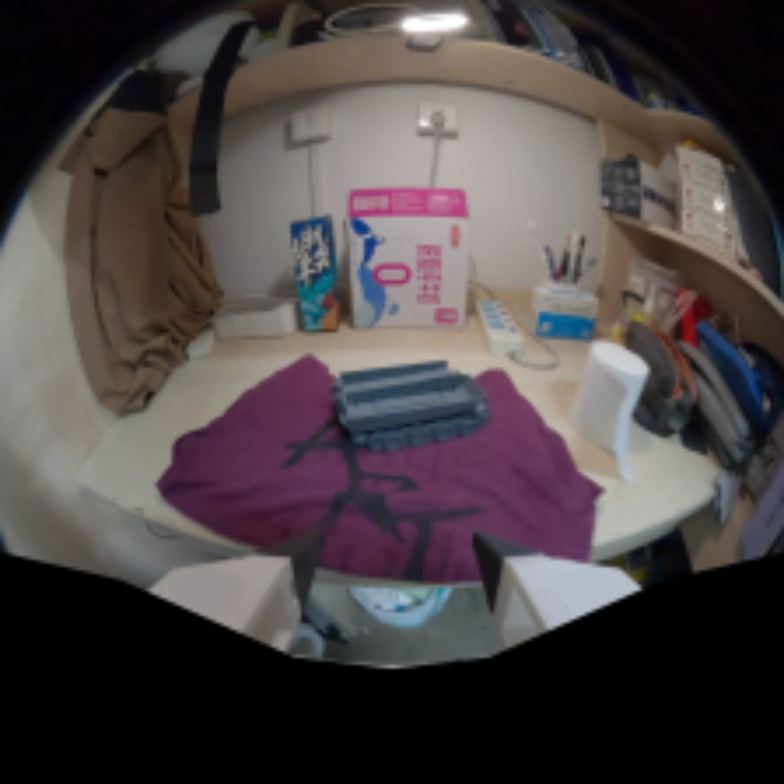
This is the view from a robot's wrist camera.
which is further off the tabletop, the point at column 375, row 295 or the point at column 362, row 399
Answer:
The point at column 375, row 295
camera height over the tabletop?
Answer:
~24.2cm
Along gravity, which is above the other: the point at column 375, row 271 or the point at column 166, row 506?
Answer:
The point at column 375, row 271
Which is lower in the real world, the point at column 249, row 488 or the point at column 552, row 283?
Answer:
The point at column 249, row 488
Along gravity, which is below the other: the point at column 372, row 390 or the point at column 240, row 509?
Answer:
The point at column 240, row 509
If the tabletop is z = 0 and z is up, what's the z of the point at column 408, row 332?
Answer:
~0.0cm
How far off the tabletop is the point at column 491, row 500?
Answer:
~1.5cm
